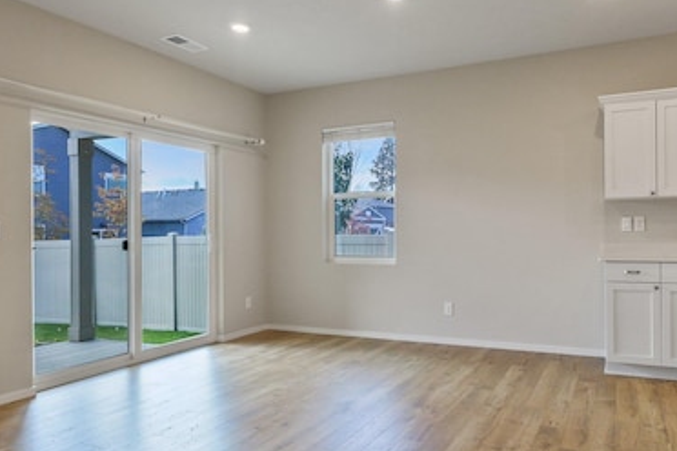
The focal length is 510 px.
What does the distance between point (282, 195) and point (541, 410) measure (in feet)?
12.6

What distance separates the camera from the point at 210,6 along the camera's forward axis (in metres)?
3.81

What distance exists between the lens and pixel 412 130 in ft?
17.1

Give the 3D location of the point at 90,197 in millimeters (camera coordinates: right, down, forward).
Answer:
(-1953, -230, 4417)

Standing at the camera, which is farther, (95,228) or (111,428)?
(95,228)

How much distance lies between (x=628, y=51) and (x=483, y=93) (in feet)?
4.32

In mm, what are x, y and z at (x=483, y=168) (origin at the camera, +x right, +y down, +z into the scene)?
(1421, -558, 4830)

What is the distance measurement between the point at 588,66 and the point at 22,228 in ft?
15.2

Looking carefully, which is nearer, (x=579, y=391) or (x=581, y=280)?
(x=579, y=391)

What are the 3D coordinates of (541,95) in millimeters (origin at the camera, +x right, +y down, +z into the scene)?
(1889, -1206, 4529)

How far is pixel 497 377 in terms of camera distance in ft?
12.5

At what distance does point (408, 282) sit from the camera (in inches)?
206

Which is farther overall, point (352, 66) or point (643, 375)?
point (352, 66)

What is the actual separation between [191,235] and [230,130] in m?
1.19

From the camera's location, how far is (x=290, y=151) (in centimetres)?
602

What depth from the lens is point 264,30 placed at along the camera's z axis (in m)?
4.19

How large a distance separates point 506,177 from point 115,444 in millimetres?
3675

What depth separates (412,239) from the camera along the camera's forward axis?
523 centimetres

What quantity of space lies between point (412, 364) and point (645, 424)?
1.90 metres

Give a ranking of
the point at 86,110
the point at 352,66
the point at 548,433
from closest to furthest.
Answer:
1. the point at 548,433
2. the point at 86,110
3. the point at 352,66

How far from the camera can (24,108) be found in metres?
3.90

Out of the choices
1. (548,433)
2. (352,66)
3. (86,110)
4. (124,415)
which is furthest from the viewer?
(352,66)

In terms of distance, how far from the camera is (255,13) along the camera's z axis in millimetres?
3896
